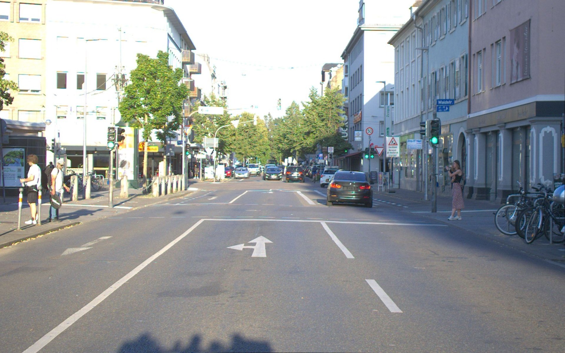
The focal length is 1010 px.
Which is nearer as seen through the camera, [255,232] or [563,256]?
[563,256]

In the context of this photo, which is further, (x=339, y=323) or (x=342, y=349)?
(x=339, y=323)

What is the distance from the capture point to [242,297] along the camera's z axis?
36.7 feet

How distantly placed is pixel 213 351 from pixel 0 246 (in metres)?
11.9

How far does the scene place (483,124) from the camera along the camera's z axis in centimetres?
4570

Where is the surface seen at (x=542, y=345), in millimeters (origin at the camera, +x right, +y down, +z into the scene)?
(2253, 1474, 8668)

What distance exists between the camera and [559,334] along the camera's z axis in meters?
9.28

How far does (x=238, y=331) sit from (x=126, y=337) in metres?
0.98

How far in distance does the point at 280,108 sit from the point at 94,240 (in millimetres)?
52797

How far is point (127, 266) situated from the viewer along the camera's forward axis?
14.6m

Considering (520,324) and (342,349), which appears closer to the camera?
(342,349)

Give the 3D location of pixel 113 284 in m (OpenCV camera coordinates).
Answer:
(-2.07, 1.37, 12.48)

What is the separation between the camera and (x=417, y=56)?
70674mm

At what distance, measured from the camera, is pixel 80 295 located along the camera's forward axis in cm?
1176

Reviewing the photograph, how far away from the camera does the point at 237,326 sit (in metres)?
9.21

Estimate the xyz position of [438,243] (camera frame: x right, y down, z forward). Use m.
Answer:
(3.03, 1.35, 19.40)

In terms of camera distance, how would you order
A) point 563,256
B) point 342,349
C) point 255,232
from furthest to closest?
1. point 255,232
2. point 563,256
3. point 342,349

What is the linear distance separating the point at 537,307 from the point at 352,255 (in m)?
5.85

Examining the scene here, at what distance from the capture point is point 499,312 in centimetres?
1048

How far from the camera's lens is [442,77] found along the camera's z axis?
59022mm

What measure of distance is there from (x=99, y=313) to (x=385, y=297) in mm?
3310

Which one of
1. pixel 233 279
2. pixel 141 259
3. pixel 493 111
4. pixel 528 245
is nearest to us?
pixel 233 279

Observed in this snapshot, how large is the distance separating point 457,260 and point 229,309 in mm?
6628
